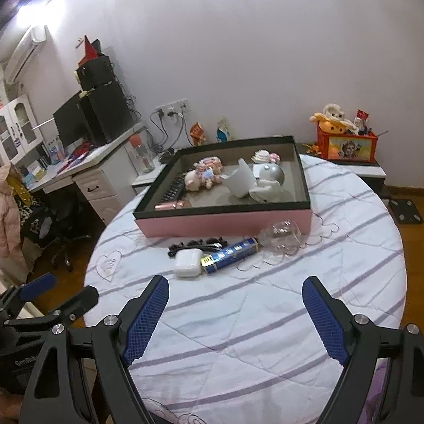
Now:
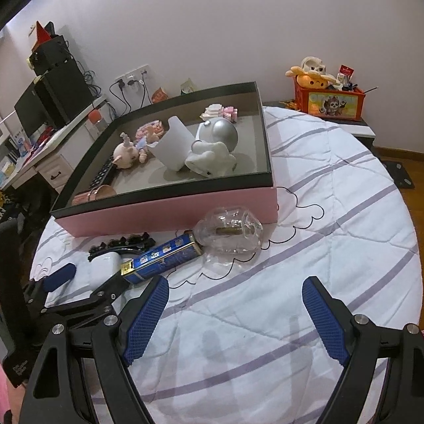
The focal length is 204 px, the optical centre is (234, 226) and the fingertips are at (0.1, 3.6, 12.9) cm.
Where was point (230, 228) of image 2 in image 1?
[283, 233]
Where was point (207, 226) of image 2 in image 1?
[266, 232]
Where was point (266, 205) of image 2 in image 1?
[304, 222]
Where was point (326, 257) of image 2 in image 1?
[340, 253]
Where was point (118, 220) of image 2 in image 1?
[196, 226]
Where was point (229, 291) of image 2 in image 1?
[282, 271]
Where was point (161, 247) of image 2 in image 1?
[233, 246]
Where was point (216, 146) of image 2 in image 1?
[274, 183]
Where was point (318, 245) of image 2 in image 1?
[335, 246]
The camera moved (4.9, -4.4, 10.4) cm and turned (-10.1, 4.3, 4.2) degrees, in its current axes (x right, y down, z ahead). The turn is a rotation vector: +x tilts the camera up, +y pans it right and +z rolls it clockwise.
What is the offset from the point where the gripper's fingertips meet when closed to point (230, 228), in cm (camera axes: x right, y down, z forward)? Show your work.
Same point in image 1: (283, 233)
Lens distortion: too large to triangulate
Estimated depth ≈ 15.7 cm
Right of the camera = (x − centre x) × depth / focal length = (230 − 234) × 15.7 / 204 = -0.3 cm
Down from the camera = (y − centre y) × depth / focal length = (228 − 226) × 15.7 / 204 = 0.2 cm
Offset = (right, down, depth) − fingertips = (-0.3, 0.2, 15.7) − (0.1, 3.6, 12.9) = (-0.4, -3.4, 2.8) cm
Would closing now pinch that exact spot? no
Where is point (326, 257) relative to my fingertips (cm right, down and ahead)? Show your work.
Same point in image 1: (340, 253)
Lens distortion: large, but it has little effect on this depth
Corrected for the turn = (340, 253) rotated by (10.1, -4.3, -4.2) degrees = (321, 210)
Parallax in y = 210 − 257 = -47 px
Pixels from centre = 210 − 226 = -16 px
Depth = (focal length × move down − pixels from centre × move ahead) / parallax = (204 × (-4.4) − (-16) × 10.4) / (-47) = (-897.6 − (-166.4)) / (-47) = -731.2 / (-47) = 15.6 cm
Right of the camera ≈ 7.7 cm
Down from the camera ≈ 2.6 cm
Offset = (right, down, depth) − fingertips = (7.7, 2.6, 15.6) − (0.1, 3.6, 12.9) = (7.6, -1.0, 2.7) cm
Would closing now pinch that exact spot? no
